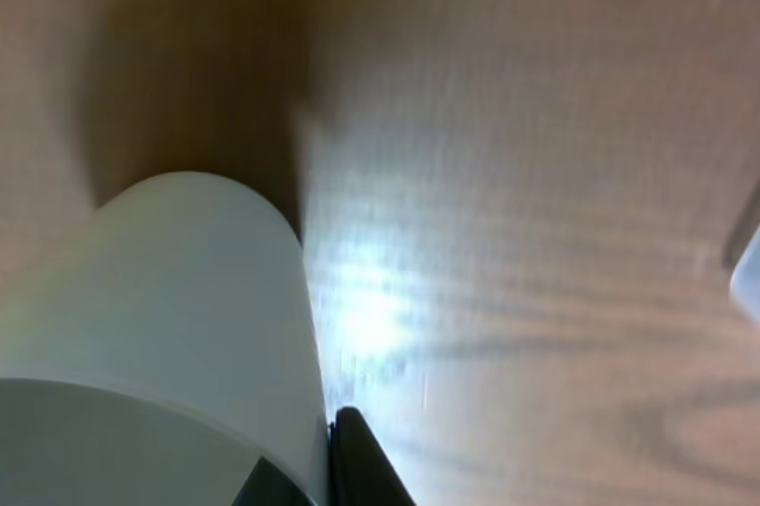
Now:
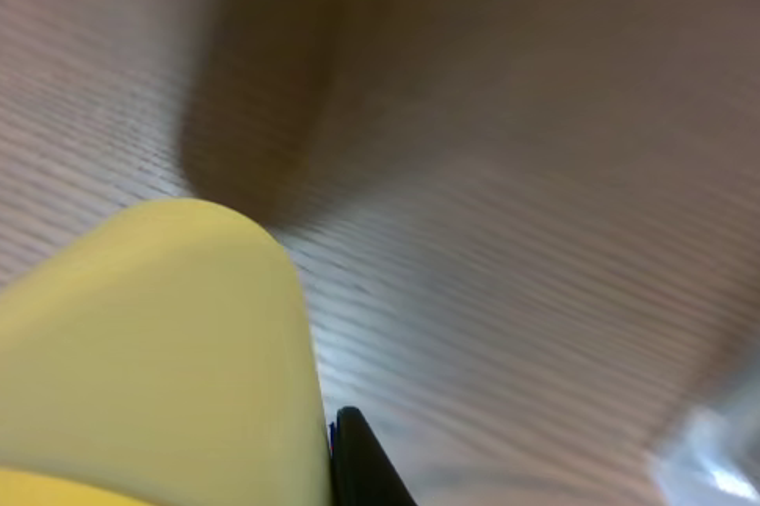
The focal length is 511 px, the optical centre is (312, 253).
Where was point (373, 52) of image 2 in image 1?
out of view
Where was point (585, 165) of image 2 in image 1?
out of view
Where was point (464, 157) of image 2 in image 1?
out of view
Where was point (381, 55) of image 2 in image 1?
out of view
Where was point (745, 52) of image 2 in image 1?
out of view
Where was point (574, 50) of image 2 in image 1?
out of view
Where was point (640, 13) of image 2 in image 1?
out of view
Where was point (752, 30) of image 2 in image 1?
out of view
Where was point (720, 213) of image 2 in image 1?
out of view
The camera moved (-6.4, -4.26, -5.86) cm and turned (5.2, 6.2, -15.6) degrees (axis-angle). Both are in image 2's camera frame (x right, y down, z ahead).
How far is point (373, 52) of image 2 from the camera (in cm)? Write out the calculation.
Match in image 1: out of view, so can't triangulate
Estimated depth: about 14.7 cm
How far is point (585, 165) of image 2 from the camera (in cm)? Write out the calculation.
Match in image 1: out of view, so can't triangulate
Estimated depth: about 15.9 cm
